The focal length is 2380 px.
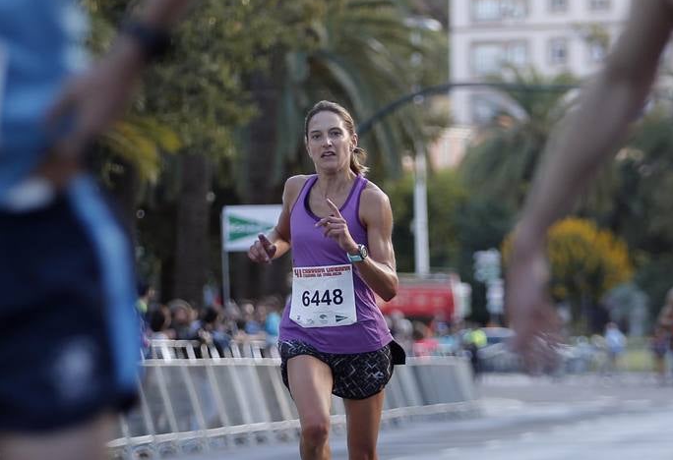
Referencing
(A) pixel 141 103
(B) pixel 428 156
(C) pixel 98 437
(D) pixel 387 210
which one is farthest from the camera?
(B) pixel 428 156

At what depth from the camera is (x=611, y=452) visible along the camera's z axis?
2379cm

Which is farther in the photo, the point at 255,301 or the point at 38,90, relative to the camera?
the point at 255,301

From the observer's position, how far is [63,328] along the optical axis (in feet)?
12.2

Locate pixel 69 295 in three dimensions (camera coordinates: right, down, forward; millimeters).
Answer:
(-415, 102, 3718)

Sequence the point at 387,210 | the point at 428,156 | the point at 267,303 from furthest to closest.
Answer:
the point at 428,156 > the point at 267,303 > the point at 387,210

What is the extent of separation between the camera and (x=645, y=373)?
255 ft

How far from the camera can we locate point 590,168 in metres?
4.25

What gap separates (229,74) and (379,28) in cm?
996

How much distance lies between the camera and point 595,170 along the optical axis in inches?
171

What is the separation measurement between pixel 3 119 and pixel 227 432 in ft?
77.4

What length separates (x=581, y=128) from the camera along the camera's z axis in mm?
4219

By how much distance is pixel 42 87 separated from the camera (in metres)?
3.77

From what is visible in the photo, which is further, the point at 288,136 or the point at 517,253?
the point at 288,136

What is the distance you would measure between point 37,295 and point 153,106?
2643cm

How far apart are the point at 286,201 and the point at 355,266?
57 cm

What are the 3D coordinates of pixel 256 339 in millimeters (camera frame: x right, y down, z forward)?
(-1070, 1464, 31855)

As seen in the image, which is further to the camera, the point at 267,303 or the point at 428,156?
the point at 428,156

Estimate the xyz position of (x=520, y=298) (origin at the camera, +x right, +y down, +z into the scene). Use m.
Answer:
(0.34, 0.13, 4.40)

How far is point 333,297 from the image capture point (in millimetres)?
9445

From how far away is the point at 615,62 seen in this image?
4216 mm

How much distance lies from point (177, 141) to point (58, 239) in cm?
2277

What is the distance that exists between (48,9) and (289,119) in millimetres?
34173
